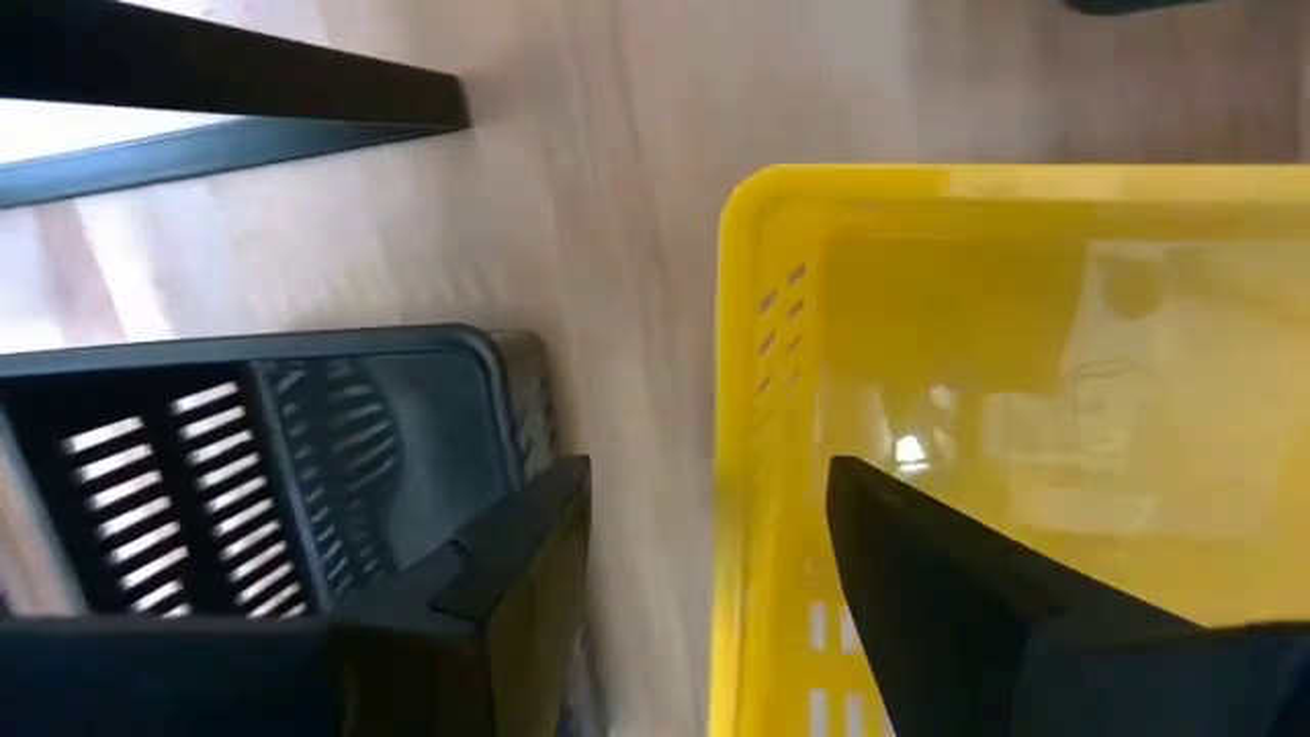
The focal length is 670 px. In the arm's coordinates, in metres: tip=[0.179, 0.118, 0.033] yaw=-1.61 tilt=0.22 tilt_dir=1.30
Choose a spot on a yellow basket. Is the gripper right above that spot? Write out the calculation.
Yellow basket: at (1024, 412)
Spot straight below the gripper: (720, 489)
Offset right in the image ~ 0.059 m
Offset up in the image ~ 0.001 m
Image right, in the arm's axes = (cos(yaw), sin(yaw)) = (cos(-1.61), sin(-1.61)) = (-0.039, -0.999)
Image up, in the arm's axes = (-sin(yaw), cos(yaw)) = (0.999, -0.039)
Move = offset right * image right + offset up * image up = 0.059 * (-0.039, -0.999) + 0.001 * (0.999, -0.039) = (-0.001, -0.059) m
Target = tip + move = (0.179, 0.118) + (-0.001, -0.059) = (0.178, 0.059) m
Distance to move = sqrt((-0.001)**2 + (-0.059)**2) = 0.059 m
Lined up (within 0.02 m)? 0.059 >= 0.02, so no
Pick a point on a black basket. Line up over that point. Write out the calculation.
Black basket: at (269, 461)
Spot straight below the gripper: (720, 489)
Offset right in the image ~ -0.130 m
Offset up in the image ~ -0.026 m, ignoring height (the point only appears above the landing spot because of the viewpoint)
Image right, in the arm's axes = (cos(yaw), sin(yaw)) = (cos(-1.61), sin(-1.61)) = (-0.039, -0.999)
Image up, in the arm's axes = (-sin(yaw), cos(yaw)) = (0.999, -0.039)
Move = offset right * image right + offset up * image up = -0.130 * (-0.039, -0.999) + (-0.026) * (0.999, -0.039) = (-0.021, 0.131) m
Target = tip + move = (0.179, 0.118) + (-0.021, 0.131) = (0.158, 0.249) m
Distance to move = sqrt((-0.021)**2 + 0.131**2) = 0.133 m
Lined up already (within 0.02 m)? 0.133 >= 0.02, so no
